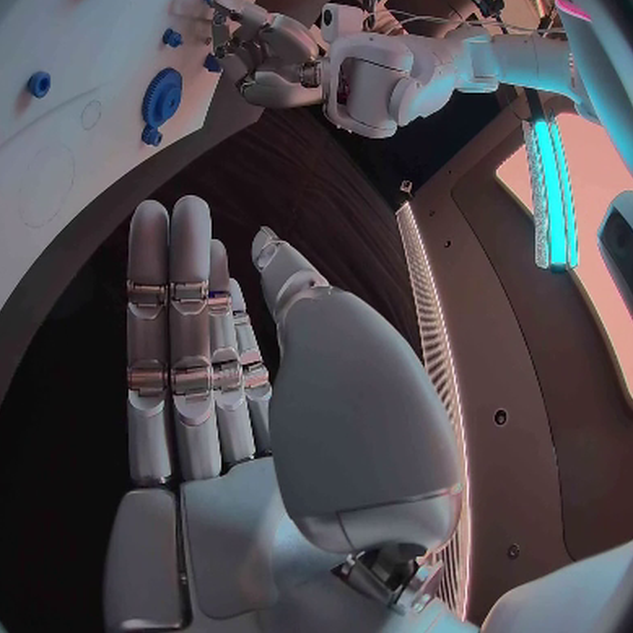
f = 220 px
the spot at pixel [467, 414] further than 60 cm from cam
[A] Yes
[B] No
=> [A]
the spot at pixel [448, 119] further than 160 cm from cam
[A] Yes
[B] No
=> [A]
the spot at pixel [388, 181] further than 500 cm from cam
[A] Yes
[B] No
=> [B]
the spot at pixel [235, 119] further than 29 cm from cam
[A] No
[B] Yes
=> [B]
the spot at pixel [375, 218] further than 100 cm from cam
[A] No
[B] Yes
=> [B]
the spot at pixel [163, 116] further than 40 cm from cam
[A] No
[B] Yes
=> [A]
